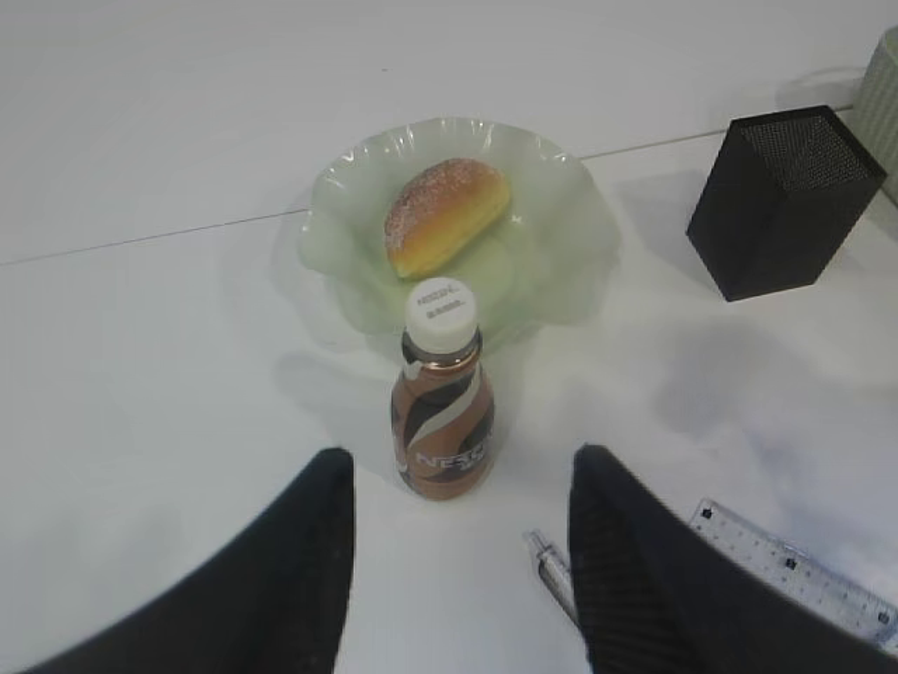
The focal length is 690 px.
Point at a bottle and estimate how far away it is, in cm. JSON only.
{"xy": [441, 406], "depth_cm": 33.3}
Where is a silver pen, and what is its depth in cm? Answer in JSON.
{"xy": [550, 565], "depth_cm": 38.7}
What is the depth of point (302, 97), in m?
0.64
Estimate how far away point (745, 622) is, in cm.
7.0
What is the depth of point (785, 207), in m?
0.43
